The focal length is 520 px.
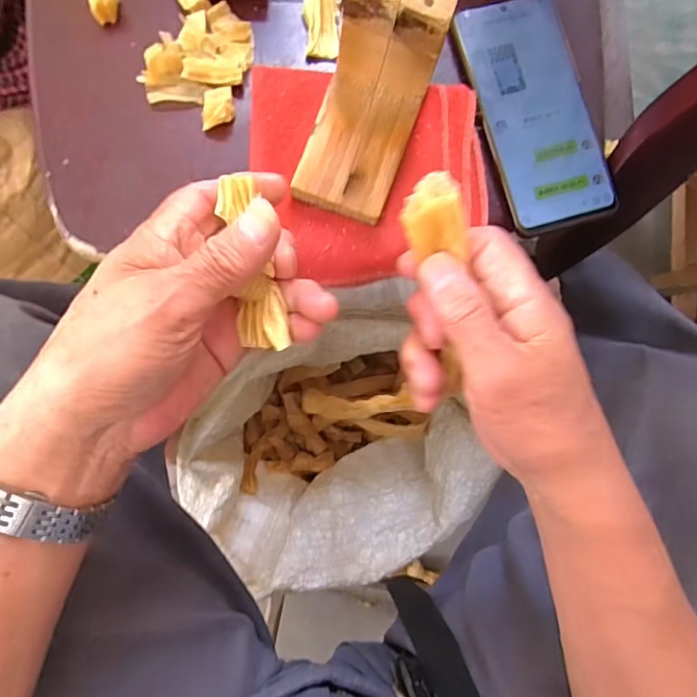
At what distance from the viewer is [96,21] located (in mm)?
357

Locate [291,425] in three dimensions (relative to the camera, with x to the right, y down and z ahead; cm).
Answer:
(-7.0, 9.6, 63.2)

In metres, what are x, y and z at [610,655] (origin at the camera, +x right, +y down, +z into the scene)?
(0.129, 0.151, 0.243)

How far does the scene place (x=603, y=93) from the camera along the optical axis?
1.298 feet

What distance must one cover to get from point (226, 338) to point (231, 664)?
0.246 m

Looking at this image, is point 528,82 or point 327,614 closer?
point 528,82

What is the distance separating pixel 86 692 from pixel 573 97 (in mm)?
493

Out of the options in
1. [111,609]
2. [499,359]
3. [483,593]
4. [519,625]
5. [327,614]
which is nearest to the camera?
[499,359]

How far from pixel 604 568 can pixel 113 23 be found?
44.2 cm

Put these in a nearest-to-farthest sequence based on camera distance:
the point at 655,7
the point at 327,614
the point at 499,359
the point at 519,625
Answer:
the point at 499,359, the point at 519,625, the point at 655,7, the point at 327,614

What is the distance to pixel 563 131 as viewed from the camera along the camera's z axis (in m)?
0.365

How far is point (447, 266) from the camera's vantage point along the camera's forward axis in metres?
0.236

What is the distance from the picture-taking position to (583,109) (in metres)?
0.369

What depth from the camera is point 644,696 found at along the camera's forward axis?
0.235 metres

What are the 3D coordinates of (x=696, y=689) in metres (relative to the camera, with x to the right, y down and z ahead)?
(0.161, 0.157, 0.226)

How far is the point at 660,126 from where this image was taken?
0.308 m

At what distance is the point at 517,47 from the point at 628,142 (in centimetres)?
10.3

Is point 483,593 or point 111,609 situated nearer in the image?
point 111,609

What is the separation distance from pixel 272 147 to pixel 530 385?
0.231m

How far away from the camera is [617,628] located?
238mm

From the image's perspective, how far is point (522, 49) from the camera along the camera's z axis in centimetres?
37.2

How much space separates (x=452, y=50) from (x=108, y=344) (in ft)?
1.053

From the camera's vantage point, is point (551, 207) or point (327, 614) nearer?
point (551, 207)
